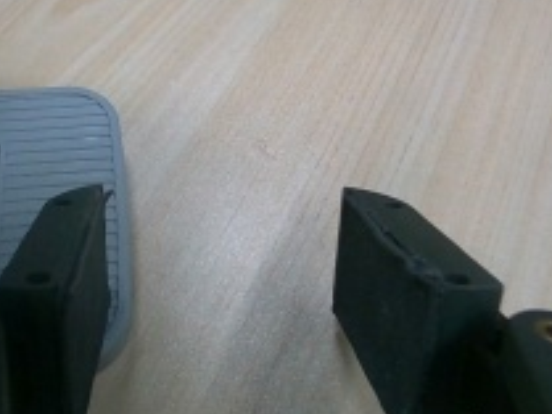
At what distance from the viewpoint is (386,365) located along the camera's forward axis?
0.275ft

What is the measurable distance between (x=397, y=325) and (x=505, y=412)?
1.6 cm

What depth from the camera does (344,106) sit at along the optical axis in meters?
0.154

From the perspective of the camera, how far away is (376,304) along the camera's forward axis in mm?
86

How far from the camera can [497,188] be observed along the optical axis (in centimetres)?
14.1

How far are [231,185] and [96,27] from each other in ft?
0.246

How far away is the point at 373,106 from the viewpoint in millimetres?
154

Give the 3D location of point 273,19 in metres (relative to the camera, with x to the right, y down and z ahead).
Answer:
(-0.001, -0.057, 0.173)

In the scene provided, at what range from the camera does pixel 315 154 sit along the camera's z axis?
0.145m

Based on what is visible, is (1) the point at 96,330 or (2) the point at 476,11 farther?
(2) the point at 476,11

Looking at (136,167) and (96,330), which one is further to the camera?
(136,167)

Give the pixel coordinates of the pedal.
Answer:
(43, 185)

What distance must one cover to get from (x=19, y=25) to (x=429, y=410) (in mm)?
161

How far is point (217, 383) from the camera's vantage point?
4.40 inches

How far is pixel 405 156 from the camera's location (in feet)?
0.476

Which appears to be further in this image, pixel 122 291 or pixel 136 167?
pixel 136 167

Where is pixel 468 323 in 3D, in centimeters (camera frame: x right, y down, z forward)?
(2.2, 1.4, 7.3)

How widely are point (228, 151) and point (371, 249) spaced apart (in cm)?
6.7
